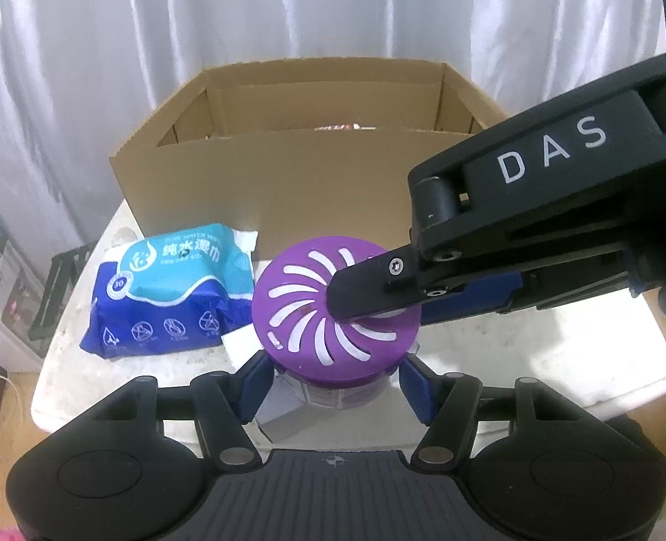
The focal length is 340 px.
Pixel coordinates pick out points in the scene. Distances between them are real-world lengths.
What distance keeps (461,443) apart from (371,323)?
63 millimetres

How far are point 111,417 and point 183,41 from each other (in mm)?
567

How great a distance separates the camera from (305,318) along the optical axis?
0.124 meters

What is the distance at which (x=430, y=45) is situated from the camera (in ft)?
1.366

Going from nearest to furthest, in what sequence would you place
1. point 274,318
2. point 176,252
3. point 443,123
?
1. point 274,318
2. point 176,252
3. point 443,123

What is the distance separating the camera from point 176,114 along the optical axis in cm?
29.5

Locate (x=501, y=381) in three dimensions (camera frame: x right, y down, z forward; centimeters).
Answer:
(11.7, 7.6, 20.0)

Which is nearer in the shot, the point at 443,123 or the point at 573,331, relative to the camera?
the point at 573,331

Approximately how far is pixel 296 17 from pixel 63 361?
535mm

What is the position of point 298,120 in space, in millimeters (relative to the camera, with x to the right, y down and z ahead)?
(-44, -189, 387)

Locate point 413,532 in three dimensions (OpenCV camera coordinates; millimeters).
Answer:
(13, 41, 39)

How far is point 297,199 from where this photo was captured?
0.238 meters

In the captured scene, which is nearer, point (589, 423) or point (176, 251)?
point (589, 423)

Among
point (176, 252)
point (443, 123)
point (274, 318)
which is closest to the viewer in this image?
point (274, 318)

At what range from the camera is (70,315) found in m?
0.248

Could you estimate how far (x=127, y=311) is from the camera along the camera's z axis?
192 millimetres

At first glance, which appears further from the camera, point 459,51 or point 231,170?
point 459,51

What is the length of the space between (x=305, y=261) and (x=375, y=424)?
11.9 cm

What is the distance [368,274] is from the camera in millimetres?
111

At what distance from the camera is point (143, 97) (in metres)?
0.463

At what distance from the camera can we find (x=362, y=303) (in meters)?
0.111

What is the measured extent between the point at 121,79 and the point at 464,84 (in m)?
0.551

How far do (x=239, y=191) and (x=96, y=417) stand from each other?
0.192 meters
